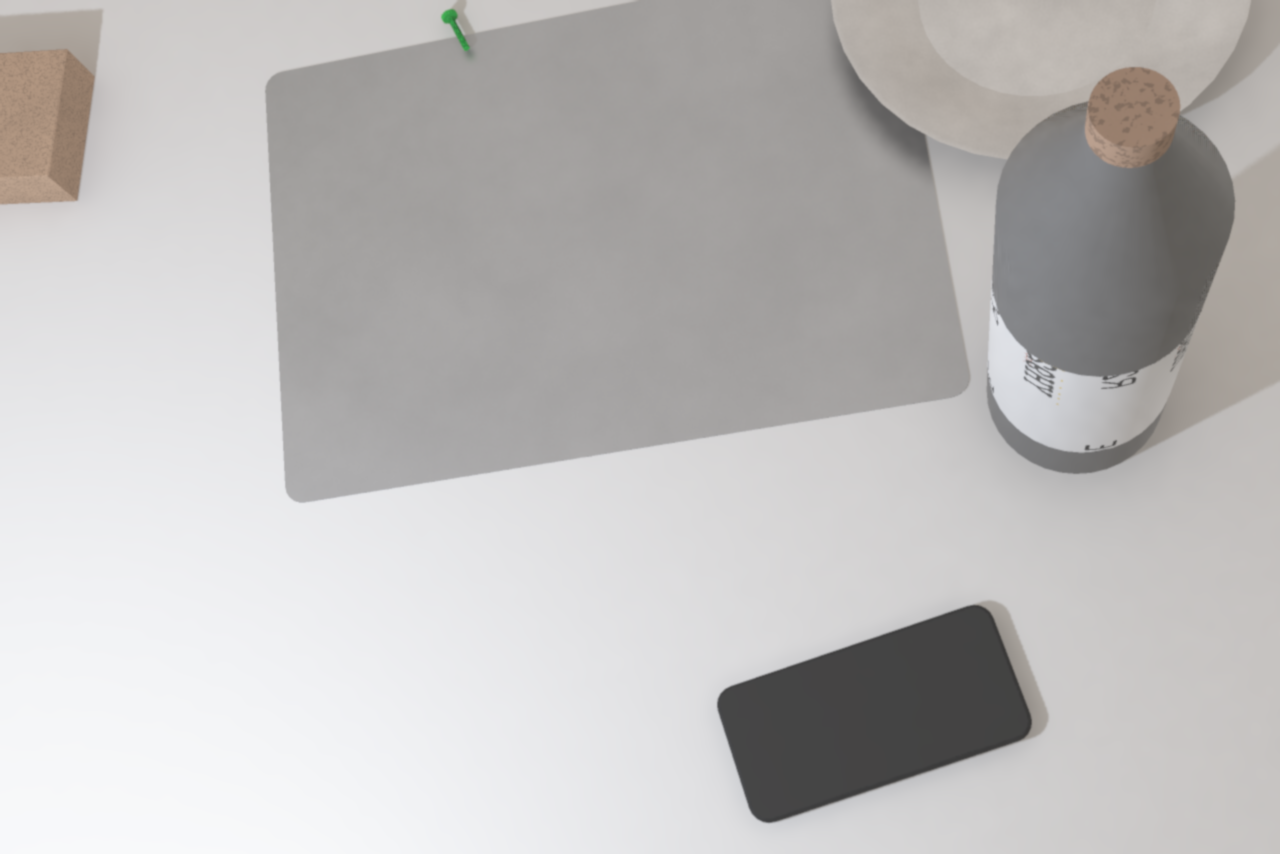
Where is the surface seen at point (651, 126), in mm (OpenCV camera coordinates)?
(6, -168, 950)

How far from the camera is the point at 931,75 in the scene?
0.919m

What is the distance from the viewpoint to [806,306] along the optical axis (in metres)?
0.902

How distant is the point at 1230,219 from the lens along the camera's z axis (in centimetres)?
63.3

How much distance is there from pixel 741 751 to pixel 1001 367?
22.7 cm

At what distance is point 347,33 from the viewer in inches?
39.51

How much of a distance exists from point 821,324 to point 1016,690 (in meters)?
0.215

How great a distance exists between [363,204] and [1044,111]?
38.0 centimetres

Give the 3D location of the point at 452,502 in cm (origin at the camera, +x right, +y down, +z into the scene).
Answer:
(-10.0, 4.0, 90.7)

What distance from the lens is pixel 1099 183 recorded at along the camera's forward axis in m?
0.596

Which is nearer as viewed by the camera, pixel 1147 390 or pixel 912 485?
pixel 1147 390

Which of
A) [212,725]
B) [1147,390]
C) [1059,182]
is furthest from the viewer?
[212,725]

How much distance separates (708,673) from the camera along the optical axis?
85.6 cm

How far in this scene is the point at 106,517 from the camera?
94.1 cm

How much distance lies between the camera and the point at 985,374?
34.46 inches

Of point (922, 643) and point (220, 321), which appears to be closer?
point (922, 643)

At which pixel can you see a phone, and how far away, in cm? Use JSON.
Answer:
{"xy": [873, 714], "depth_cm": 82.8}

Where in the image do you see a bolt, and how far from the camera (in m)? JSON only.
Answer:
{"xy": [451, 19], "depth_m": 0.985}

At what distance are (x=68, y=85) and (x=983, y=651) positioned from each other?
61.3cm
